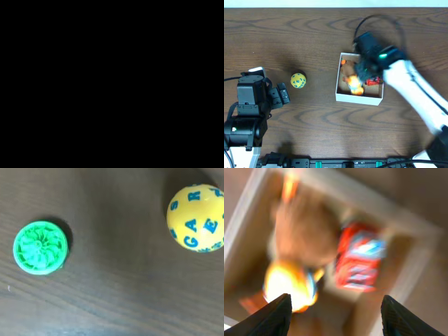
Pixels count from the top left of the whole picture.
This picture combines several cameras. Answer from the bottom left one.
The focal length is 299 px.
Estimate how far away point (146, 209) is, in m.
0.33
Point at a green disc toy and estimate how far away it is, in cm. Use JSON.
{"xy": [42, 247], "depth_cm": 28.7}
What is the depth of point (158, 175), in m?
0.34
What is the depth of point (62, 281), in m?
0.30
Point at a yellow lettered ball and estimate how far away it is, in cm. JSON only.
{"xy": [201, 217], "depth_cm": 26.1}
